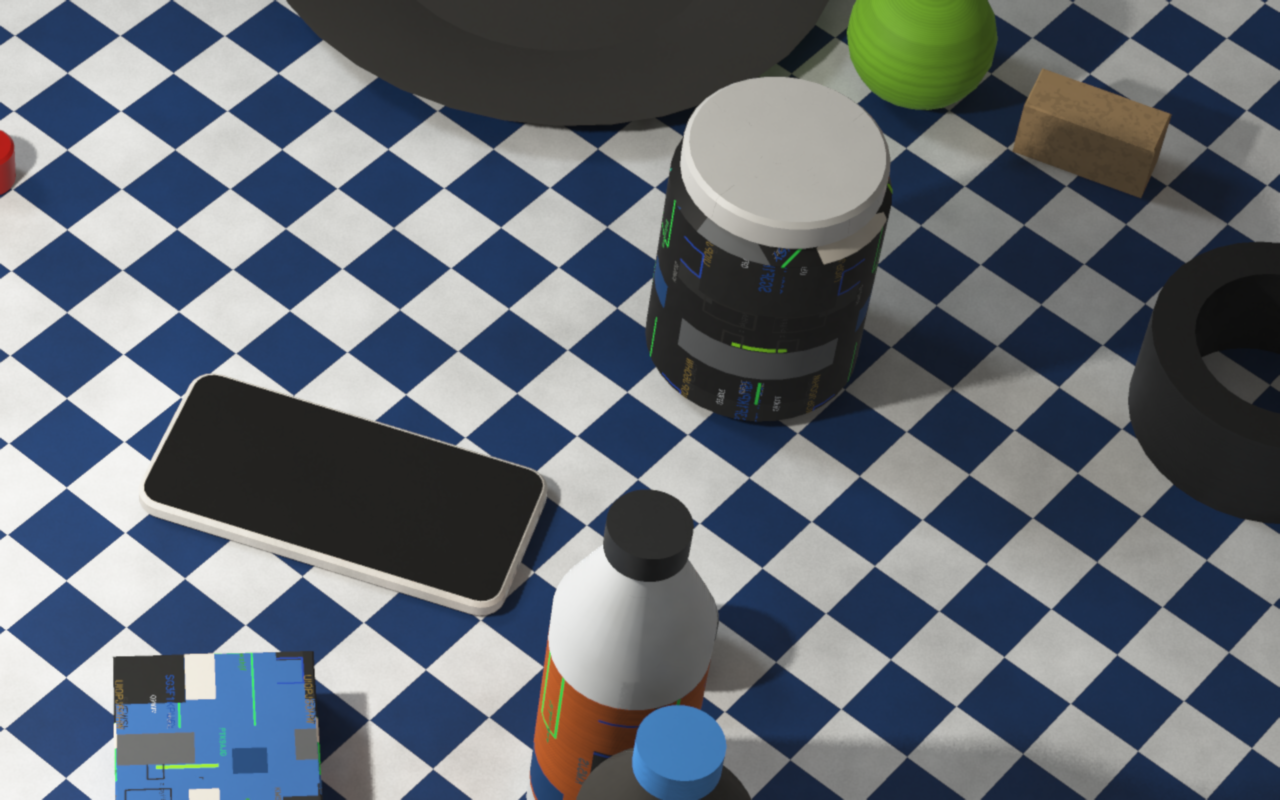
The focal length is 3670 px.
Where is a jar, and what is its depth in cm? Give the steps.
Location: (768, 248)
Edges: (728, 416), (804, 80)
Span in the image = √((804 - 728)² + (416 - 80)²) = 344 px
True span ≈ 14.1 cm
Distance from the camera = focal length × true span / span in the image = 3670 × 14.1 / 344 = 150.4 cm
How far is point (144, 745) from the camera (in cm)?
133.9
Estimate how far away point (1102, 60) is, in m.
1.658
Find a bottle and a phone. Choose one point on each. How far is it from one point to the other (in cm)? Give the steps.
Bottle: pixel (621, 642), depth ≈ 126.3 cm
Phone: pixel (344, 493), depth ≈ 144.8 cm
Gap across the image ≈ 12.0 cm
Depth gap = 144.8 - 126.3 = 18.5 cm
Straight-line distance = √(gap across the image² + depth gap²) = √(12.0² + 18.5²) = 22.1 cm
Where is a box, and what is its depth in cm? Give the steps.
Location: (1091, 132)
Edges: (1023, 108), (1158, 157)
Span in the image = √((1158 - 1023)² + (157 - 108)²) = 144 px
True span ≈ 6.2 cm
Distance from the camera = focal length × true span / span in the image = 3670 × 6.2 / 144 = 158.0 cm
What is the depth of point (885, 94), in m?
1.604
